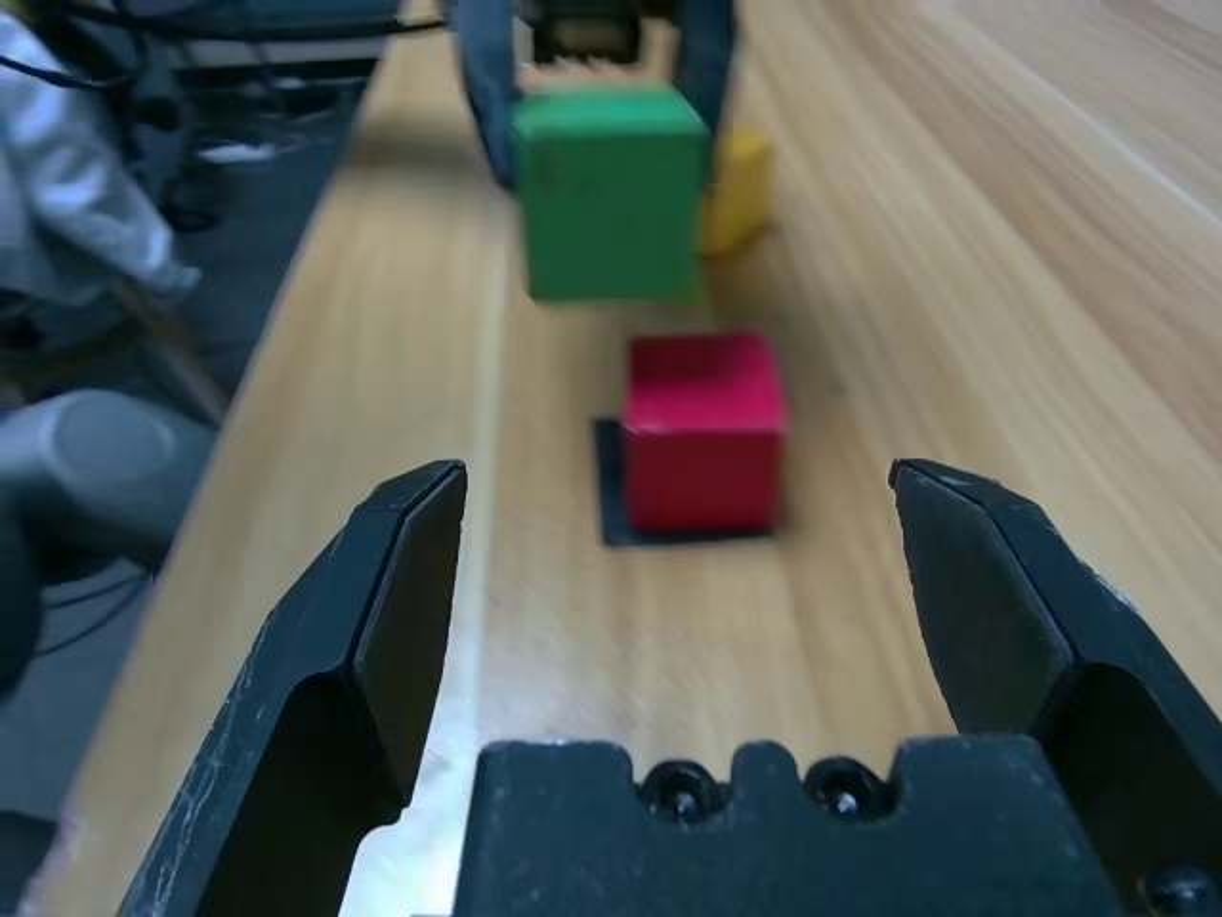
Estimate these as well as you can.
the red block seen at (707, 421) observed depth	18.8 cm
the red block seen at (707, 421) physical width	3.9 cm
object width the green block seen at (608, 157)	3.9 cm
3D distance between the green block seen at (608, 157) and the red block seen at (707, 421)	6.7 cm
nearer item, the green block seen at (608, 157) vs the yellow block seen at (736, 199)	The green block
